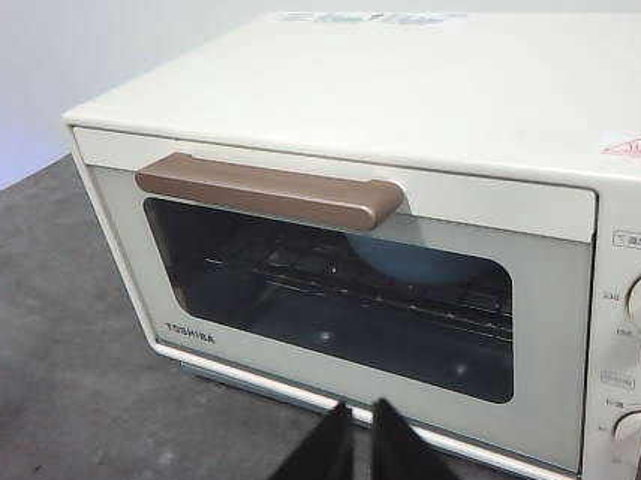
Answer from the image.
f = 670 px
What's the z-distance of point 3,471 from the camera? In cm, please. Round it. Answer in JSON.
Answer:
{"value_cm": 44}
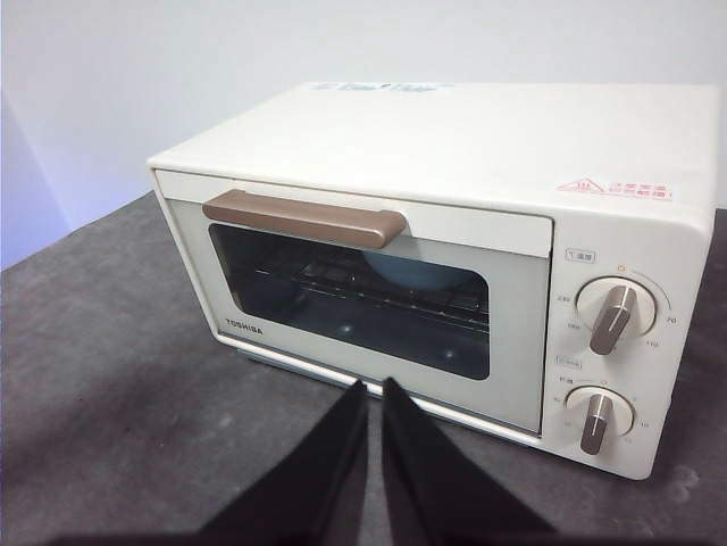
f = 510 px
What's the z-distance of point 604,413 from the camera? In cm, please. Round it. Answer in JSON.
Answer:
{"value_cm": 28}
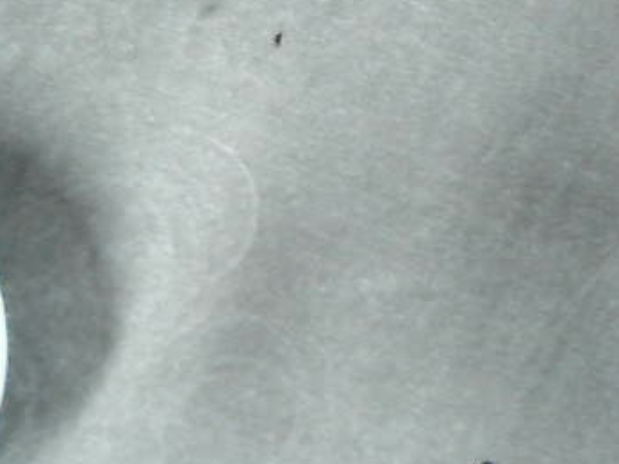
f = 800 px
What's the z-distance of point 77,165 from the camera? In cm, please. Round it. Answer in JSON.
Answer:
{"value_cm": 25}
